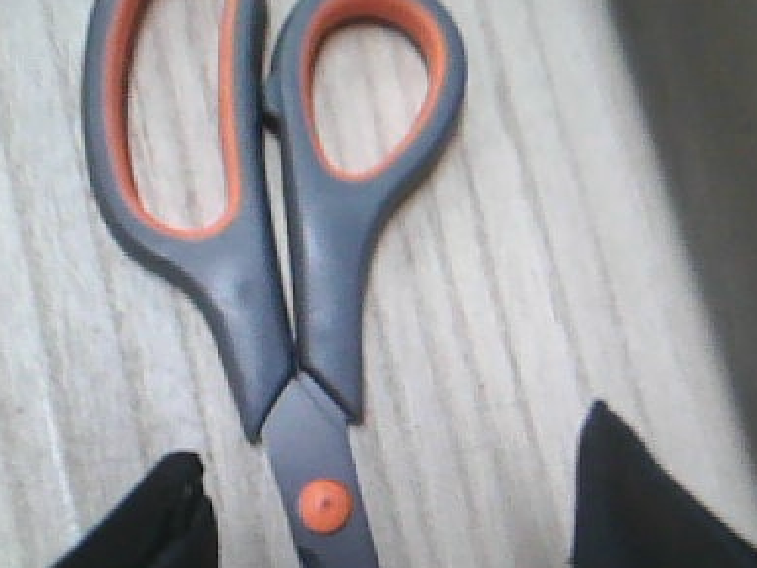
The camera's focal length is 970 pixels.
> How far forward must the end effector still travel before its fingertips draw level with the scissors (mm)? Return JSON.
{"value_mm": 70}
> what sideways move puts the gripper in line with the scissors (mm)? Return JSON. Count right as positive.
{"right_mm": -21}
